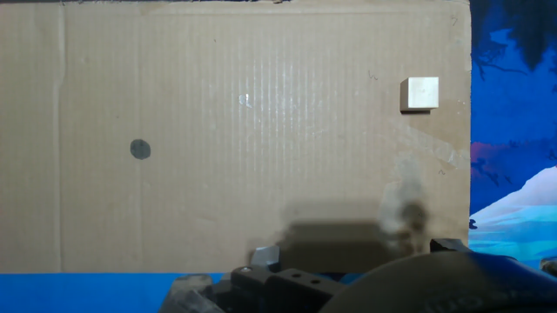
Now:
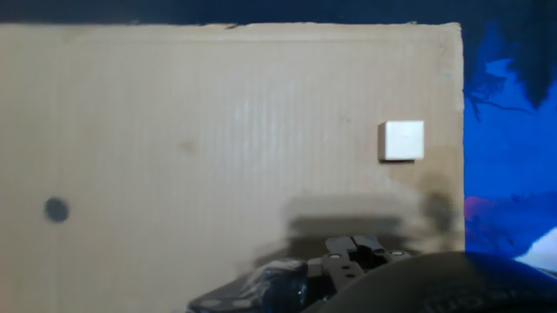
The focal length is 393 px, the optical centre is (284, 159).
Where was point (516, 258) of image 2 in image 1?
[513, 193]
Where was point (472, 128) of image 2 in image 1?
[478, 85]
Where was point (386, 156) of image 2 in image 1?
[408, 106]
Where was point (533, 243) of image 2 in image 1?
[528, 180]
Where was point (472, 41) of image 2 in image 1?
[479, 13]
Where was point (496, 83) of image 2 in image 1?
[499, 49]
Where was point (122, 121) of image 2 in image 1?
[191, 79]
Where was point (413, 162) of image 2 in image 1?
[429, 112]
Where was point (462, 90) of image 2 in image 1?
[470, 54]
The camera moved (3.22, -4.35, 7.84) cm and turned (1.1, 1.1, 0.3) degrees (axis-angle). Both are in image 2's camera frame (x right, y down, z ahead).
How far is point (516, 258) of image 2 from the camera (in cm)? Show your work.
Same point in image 1: (513, 193)
Lens distortion: small
With the camera's turn undone = (513, 193) rotated by (-1.1, -1.1, -0.3) degrees = (504, 199)
Disparity in y = 199 - 258 = -59 px
Pixels from centre = 199 - 159 = 40 px
Depth = (focal length * move down - pixels from centre * move ahead) / disparity = (393 * (-4.35) - 40 * 7.84) / (-59) = (-1709.55 - 313.6) / (-59) = -2023.15 / (-59) = 34.3 cm
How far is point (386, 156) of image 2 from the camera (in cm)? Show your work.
Same point in image 1: (408, 106)
Lens distortion: small
With the camera's turn undone = (408, 106) rotated by (-1.1, -1.1, -0.3) degrees = (399, 113)
Disparity in y = 113 - 156 = -43 px
Pixels from centre = 113 - 159 = -46 px
Depth = (focal length * move down - pixels from centre * move ahead) / disparity = (393 * (-4.35) - (-46) * 7.84) / (-43) = (-1709.55 - (-360.64)) / (-43) = -1348.91 / (-43) = 31.4 cm
